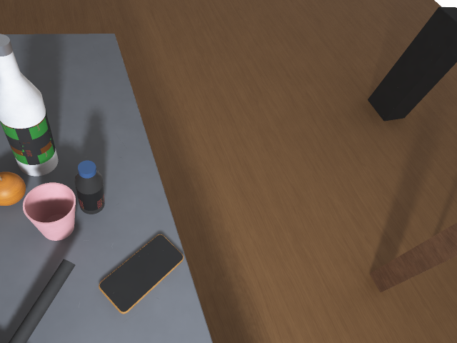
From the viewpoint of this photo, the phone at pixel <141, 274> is 64.7 centimeters away.
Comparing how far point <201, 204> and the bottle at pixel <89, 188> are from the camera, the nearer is the bottle at pixel <89, 188>.
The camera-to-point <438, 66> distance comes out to 224.0 centimeters.
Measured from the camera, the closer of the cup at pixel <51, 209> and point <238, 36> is the cup at pixel <51, 209>.
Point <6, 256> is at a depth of 61.6 centimeters.
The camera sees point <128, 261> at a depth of 65.5 centimeters.
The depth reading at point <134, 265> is 65.3 centimeters.
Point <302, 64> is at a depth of 280.4 centimeters.
